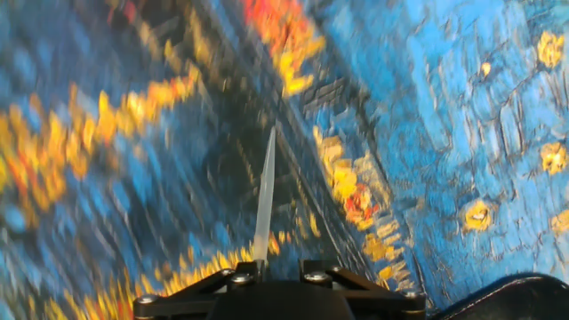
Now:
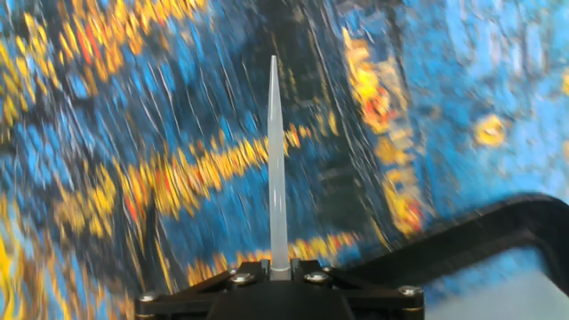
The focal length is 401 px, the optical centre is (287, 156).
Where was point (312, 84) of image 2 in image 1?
[287, 186]
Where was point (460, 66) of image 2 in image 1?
[439, 154]
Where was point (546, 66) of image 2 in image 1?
[523, 145]
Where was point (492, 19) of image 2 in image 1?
[465, 105]
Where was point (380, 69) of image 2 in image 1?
[358, 166]
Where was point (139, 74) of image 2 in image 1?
[88, 197]
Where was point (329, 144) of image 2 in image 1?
[313, 247]
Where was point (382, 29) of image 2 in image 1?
[355, 125]
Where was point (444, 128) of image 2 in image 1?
[429, 217]
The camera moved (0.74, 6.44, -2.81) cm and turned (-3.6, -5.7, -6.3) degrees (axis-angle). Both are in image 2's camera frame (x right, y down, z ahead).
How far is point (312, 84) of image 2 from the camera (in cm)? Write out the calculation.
In image 1: (287, 186)
Lens distortion: small
Without the rotation = (287, 186) rotated by (3.6, 5.7, 6.3) degrees = (325, 163)
Parallax in y = 163 − 84 = 79 px
Pixels from centre = 163 − 156 = 7 px
Depth = (focal length × move down − pixels from centre × move ahead) ÷ parallax = (401 × 6.44 − 7 × (-2.81)) ÷ 79 = (2582.44 − (-19.67)) ÷ 79 = 2602.11 ÷ 79 = 32.9 cm
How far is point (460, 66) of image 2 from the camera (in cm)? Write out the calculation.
In image 1: (439, 154)
Lens distortion: small
Without the rotation = (439, 154) rotated by (3.6, 5.7, 6.3) degrees = (487, 148)
Parallax in y = 148 − 66 = 82 px
Pixels from centre = 148 − 156 = -8 px
Depth = (focal length × move down − pixels from centre × move ahead) ÷ parallax = (401 × 6.44 − (-8) × (-2.81)) ÷ 82 = (2582.44 − 22.48) ÷ 82 = 2559.96 ÷ 82 = 31.2 cm
